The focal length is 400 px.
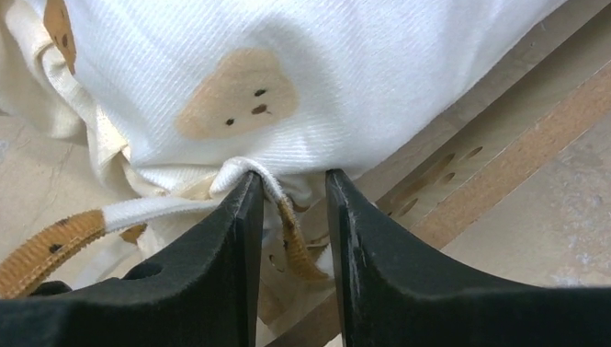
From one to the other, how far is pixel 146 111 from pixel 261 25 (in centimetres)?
4.4

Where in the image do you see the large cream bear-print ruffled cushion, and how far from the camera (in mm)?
(333, 32), 108 mm

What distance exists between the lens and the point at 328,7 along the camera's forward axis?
10.6 centimetres

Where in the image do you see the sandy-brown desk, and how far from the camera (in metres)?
(601, 234), 0.280 metres

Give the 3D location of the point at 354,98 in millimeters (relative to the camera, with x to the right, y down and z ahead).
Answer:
(14, -22, 117)

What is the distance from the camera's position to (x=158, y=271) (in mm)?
67

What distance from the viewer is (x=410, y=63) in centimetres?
12.0

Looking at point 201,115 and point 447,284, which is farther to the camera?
point 201,115

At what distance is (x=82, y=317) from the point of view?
33 millimetres

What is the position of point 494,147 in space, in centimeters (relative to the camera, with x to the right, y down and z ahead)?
(6.9, -0.9, 14.8)

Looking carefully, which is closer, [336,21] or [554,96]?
[336,21]

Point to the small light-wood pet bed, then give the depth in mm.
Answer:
[526,124], 143 mm

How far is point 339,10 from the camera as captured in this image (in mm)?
107

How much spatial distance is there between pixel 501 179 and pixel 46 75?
18.3 centimetres

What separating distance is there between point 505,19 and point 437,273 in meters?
0.104

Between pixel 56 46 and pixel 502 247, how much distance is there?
28.5cm

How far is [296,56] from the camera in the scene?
0.362 ft

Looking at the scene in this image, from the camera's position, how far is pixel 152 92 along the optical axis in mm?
116

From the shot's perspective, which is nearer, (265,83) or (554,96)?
(265,83)

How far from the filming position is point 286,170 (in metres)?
0.130
